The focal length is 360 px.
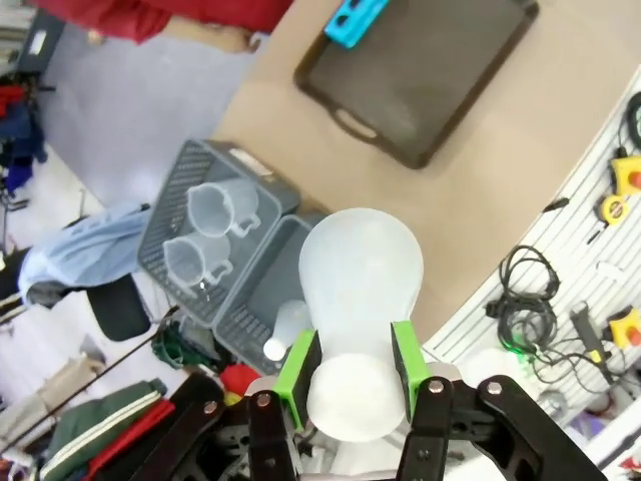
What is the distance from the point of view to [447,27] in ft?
1.710

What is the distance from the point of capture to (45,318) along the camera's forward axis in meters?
2.614

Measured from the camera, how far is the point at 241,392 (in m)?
1.755

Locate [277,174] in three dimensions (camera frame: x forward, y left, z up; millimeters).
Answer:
(689, 88, 138)

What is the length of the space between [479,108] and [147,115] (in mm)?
1808

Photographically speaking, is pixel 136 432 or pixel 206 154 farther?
pixel 136 432

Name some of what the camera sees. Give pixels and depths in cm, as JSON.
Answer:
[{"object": "flask", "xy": [360, 276], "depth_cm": 18.1}]

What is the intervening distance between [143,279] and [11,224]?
1.882 m

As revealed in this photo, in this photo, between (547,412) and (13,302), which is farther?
(13,302)

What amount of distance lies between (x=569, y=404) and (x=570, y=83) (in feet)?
2.660

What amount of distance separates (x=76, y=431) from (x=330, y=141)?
138.0 cm

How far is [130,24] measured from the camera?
51.1 cm

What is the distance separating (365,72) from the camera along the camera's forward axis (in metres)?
0.585

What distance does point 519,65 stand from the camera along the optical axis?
510 millimetres

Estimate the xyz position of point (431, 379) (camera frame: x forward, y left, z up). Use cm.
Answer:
(10.7, -3.4, -4.2)

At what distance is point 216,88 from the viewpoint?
5.335 feet

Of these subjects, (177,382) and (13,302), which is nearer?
(13,302)

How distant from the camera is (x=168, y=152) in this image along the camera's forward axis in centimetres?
179.9
